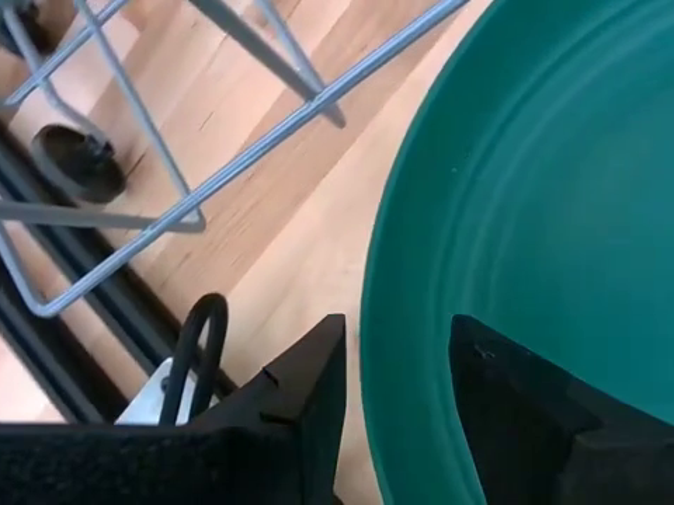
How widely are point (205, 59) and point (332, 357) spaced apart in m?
0.201

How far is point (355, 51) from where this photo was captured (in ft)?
0.680

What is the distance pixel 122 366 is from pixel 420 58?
0.213 metres

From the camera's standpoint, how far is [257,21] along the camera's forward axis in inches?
8.77

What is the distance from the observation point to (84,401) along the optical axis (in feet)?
0.743

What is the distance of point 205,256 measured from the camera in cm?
23.0

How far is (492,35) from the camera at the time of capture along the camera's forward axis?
0.357 ft

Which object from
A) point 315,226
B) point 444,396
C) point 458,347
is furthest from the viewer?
point 315,226

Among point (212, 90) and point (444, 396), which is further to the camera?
point (212, 90)

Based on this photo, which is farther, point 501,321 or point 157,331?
point 157,331

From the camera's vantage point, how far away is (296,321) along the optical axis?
21.4cm

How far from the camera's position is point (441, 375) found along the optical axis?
5.11 inches

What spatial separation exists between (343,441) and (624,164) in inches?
6.19

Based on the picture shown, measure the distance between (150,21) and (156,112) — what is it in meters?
0.050

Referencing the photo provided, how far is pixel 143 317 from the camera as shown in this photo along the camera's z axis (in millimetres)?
219

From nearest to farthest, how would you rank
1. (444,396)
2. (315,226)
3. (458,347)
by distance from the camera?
(458,347) → (444,396) → (315,226)

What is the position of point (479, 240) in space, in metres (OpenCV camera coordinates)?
(0.042, -0.003, 0.133)

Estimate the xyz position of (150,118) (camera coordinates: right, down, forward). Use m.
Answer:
(-0.098, -0.071, 0.241)

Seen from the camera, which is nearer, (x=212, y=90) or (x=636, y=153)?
(x=636, y=153)

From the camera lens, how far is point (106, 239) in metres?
0.242

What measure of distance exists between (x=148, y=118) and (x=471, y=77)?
0.188 m

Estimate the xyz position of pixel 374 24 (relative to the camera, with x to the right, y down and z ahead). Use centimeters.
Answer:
(1.7, -10.3, 20.5)

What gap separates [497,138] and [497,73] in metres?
0.018
